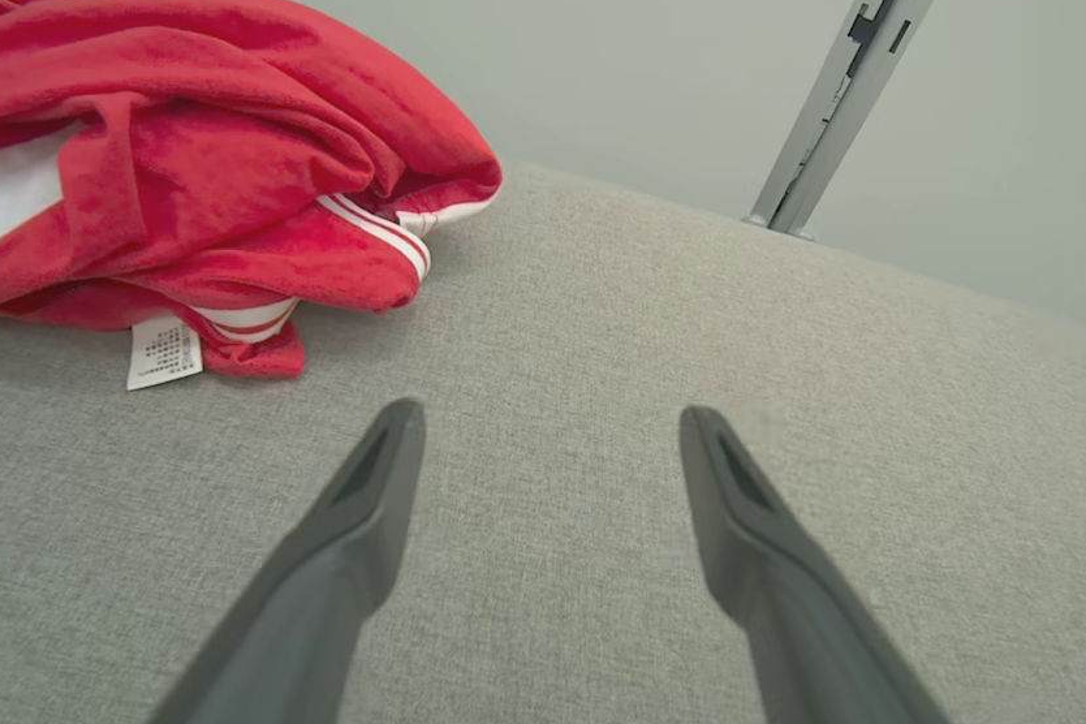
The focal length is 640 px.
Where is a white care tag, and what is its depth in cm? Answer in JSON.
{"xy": [164, 361], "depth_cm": 22.3}
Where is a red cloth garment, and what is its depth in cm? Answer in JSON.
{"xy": [136, 146], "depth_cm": 19.0}
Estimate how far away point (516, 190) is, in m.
0.406
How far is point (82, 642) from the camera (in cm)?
16.4
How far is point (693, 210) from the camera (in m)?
0.472
